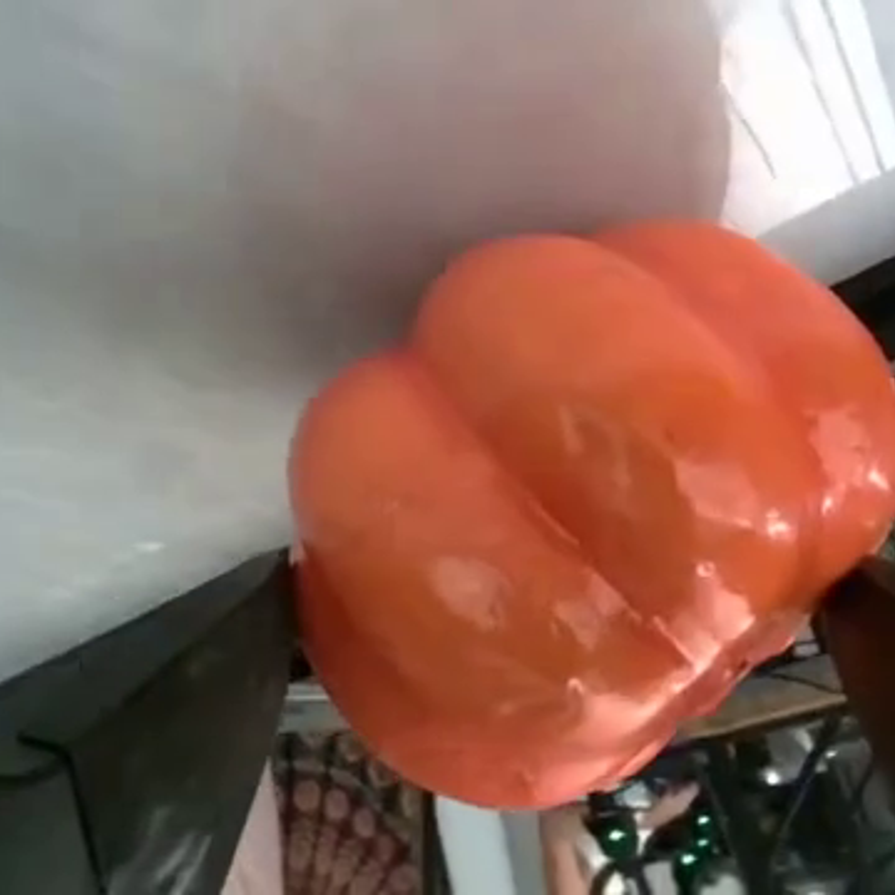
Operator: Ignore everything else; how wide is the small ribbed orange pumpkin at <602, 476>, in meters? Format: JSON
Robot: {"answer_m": 0.077}
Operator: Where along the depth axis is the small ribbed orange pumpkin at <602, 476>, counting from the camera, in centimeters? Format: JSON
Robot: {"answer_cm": 8.5}
